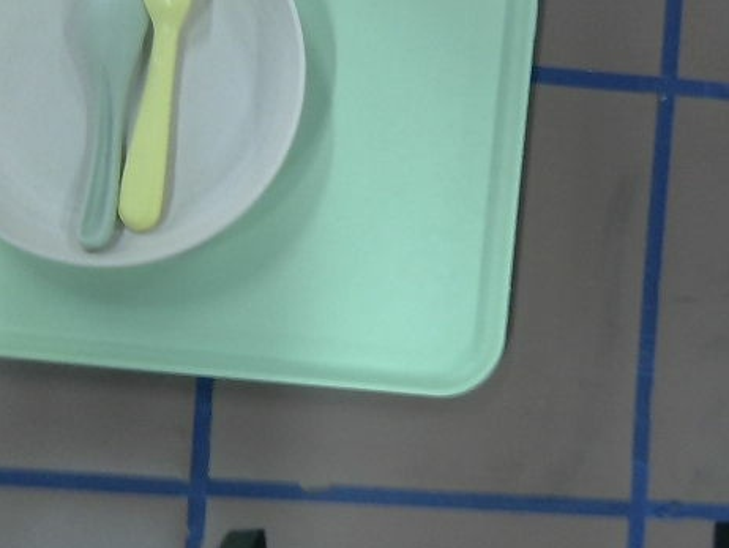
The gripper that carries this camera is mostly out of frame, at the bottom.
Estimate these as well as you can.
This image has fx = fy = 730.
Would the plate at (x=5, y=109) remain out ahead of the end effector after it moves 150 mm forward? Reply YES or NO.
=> YES.
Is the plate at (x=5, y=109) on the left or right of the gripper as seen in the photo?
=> left
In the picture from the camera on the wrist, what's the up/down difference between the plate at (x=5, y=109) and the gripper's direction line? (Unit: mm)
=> 123 up
